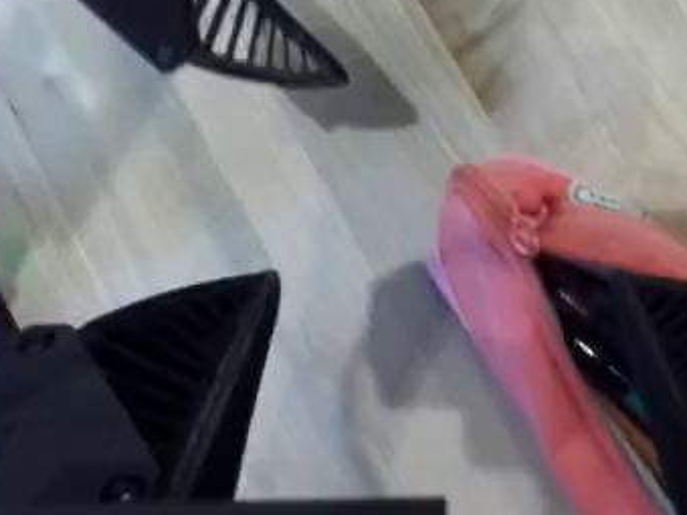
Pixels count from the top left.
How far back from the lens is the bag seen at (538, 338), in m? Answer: around 0.276 m
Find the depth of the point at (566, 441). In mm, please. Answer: around 285 mm
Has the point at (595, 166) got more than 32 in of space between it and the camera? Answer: no
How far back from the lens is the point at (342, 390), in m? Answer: around 0.392 m
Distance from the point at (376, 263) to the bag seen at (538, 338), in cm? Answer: around 12.5 cm
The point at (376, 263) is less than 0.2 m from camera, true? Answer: no
